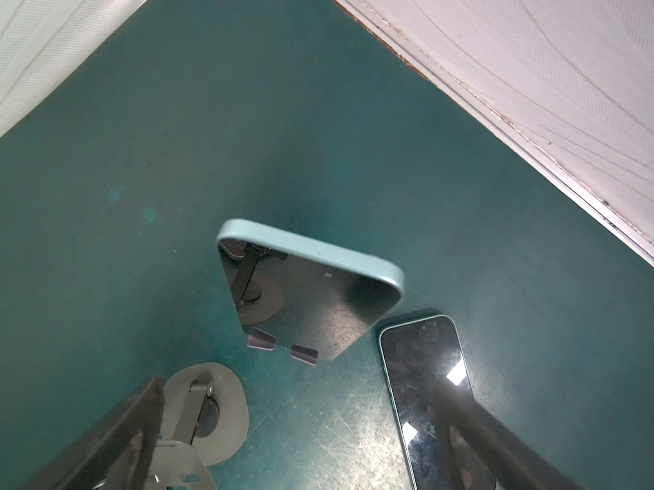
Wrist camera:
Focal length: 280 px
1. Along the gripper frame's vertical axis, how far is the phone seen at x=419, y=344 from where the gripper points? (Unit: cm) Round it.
down 11 centimeters
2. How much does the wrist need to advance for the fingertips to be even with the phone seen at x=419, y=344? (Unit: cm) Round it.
13 centimeters
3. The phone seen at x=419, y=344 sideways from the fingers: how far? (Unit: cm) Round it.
right 12 centimeters
